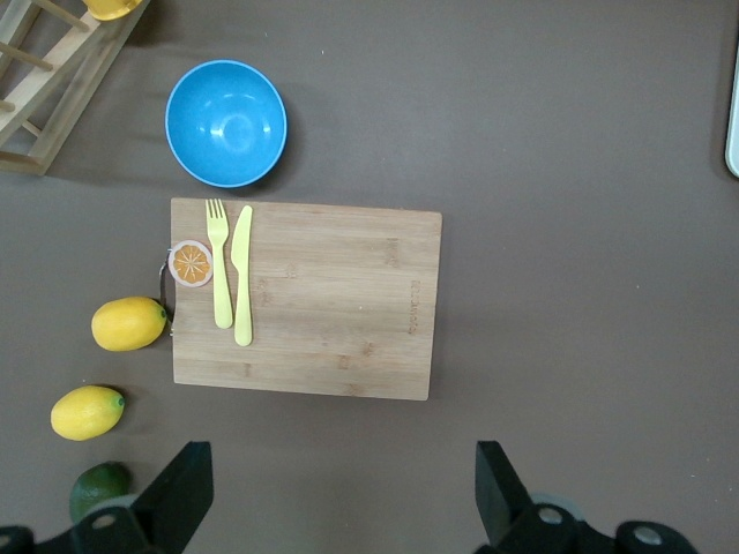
| width of the orange located at column 191, row 260 in scene | 2.1 in. |
| distance the cutting board located at column 342, row 277 to the orange located at column 191, row 260 | 7.3 in. |
